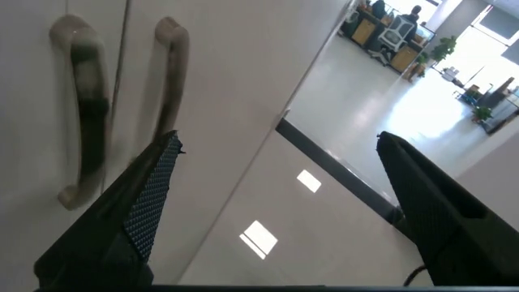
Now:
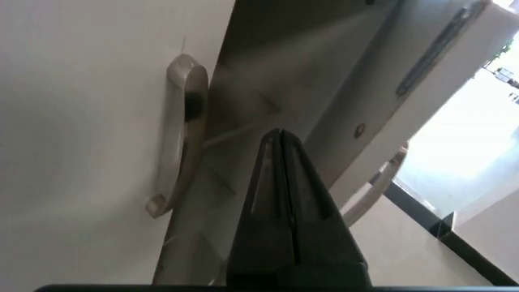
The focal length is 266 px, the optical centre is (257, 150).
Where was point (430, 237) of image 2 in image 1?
[386, 224]
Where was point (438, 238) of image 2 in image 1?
[393, 225]
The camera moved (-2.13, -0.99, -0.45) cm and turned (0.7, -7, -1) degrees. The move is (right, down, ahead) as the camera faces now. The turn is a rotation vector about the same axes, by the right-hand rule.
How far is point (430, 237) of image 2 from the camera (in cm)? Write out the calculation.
Match in image 1: (386, 224)
Lens distortion: small
Without the rotation = (386, 224) rotated by (-0.7, 7, 1) degrees = (428, 236)
Shift in x = 428 − 430 = -2 px, too small to triangulate
Estimated depth ≈ 140.7 cm
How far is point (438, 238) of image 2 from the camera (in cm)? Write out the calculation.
Match in image 1: (393, 225)
Lens distortion: small
Without the rotation = (393, 225) rotated by (-0.7, 7, 1) degrees = (436, 237)
Shift in x = 436 − 438 = -2 px, too small to triangulate
Estimated depth ≈ 140.5 cm
